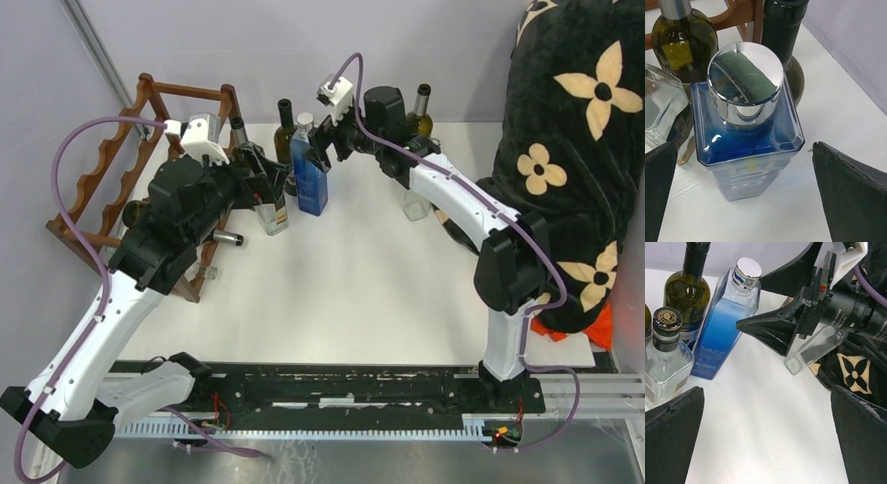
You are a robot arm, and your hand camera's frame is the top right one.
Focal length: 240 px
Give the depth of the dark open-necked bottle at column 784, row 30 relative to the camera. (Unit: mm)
167 mm
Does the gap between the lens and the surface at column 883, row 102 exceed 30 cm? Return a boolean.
true
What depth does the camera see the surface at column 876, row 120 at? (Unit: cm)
45.8 cm
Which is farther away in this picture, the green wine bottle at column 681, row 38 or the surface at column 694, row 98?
the green wine bottle at column 681, row 38
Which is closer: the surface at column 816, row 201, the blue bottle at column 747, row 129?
the blue bottle at column 747, row 129
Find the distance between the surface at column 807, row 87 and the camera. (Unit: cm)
46.9 cm
